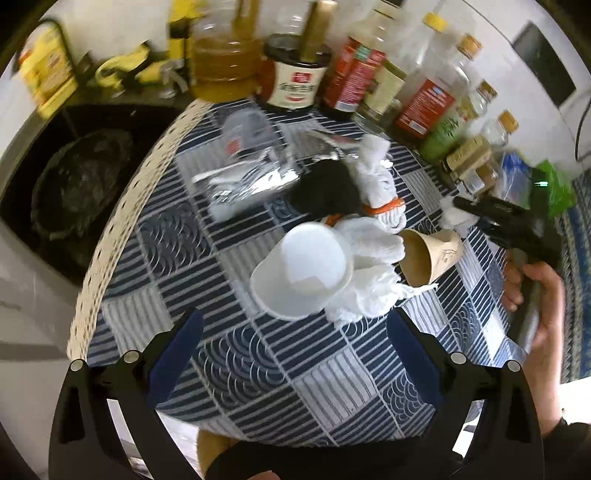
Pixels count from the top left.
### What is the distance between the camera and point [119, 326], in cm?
17.2 centimeters

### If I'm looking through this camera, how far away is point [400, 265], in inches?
10.7 inches

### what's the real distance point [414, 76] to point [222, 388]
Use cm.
45.6 centimeters

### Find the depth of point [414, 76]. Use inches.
9.0 inches

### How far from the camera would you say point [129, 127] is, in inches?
12.4 inches

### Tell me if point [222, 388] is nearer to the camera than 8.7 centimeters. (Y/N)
N

